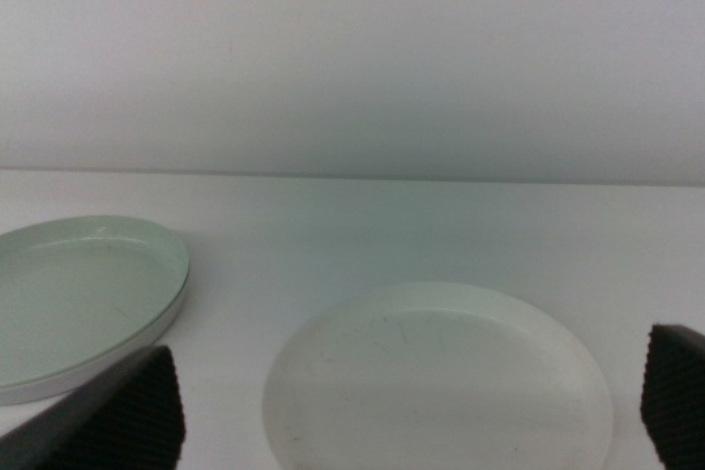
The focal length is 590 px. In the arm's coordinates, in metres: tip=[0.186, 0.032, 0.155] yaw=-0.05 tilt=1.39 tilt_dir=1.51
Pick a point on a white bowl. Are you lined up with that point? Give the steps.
White bowl: pixel (439, 379)
Going straight down, the gripper lands: below the image
Offset right in the image ~ 0.028 m
Offset up in the image ~ 0.171 m
Image right, in the arm's axes = (cos(yaw), sin(yaw)) = (cos(-0.05), sin(-0.05)) = (0.999, -0.050)
Image up, in the arm's axes = (-sin(yaw), cos(yaw)) = (0.050, 0.999)
Move = offset right * image right + offset up * image up = 0.028 * (0.999, -0.050) + 0.171 * (0.050, 0.999) = (0.037, 0.169) m
Goal = tip + move = (0.186, 0.032) + (0.037, 0.169) = (0.223, 0.201) m
Length of the move = sqrt(0.037**2 + 0.169**2) = 0.173 m
Lined up (within 0.02 m)? 0.173 >= 0.02, so no
